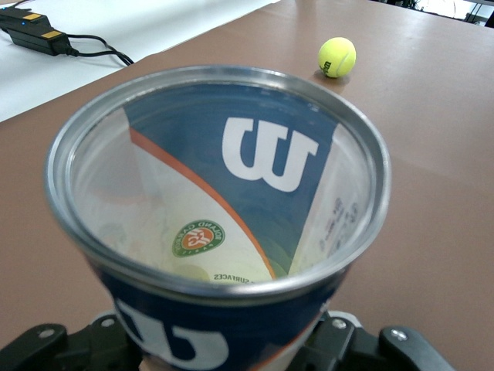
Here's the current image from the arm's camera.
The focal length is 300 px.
If this photo were rotated 180 degrees, would the tennis ball end up left of centre?
yes
If the hand sits mid-frame, which side of it, right or left, has less room to spare because of the tennis ball?
right
